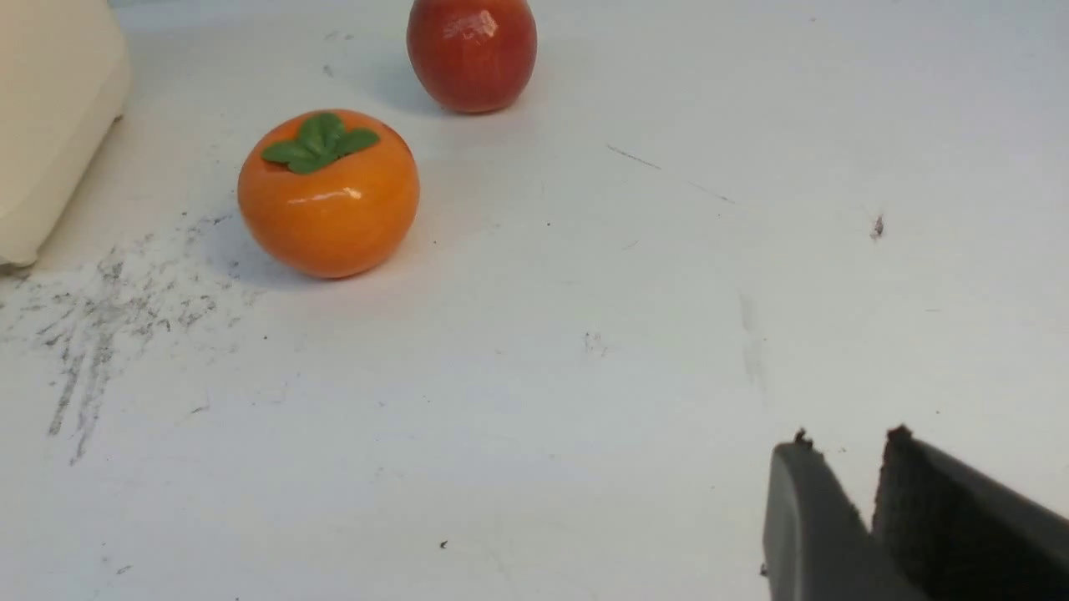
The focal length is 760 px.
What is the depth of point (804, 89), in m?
0.471
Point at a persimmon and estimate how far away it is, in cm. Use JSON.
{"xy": [328, 180], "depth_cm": 33.4}
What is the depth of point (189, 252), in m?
0.400
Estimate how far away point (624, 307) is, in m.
0.337
